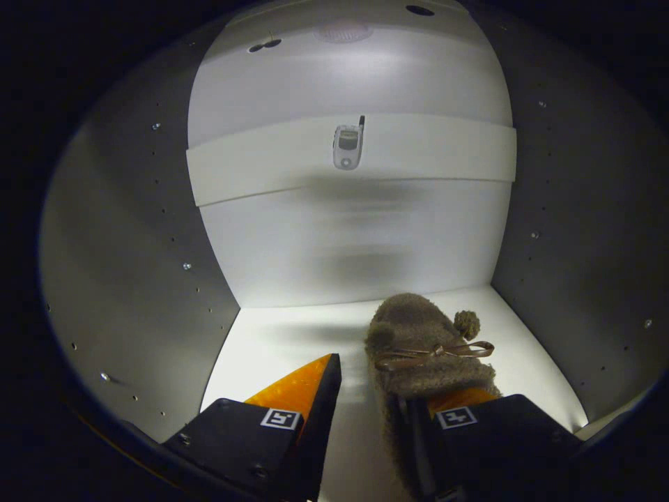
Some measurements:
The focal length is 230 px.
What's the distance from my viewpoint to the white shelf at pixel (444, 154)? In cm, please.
17.7
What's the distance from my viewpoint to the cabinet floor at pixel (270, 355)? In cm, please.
20.6
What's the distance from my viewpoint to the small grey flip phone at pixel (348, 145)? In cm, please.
18.0
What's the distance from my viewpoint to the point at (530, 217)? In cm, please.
16.3
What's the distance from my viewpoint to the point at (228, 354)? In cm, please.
20.8
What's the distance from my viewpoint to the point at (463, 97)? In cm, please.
14.3
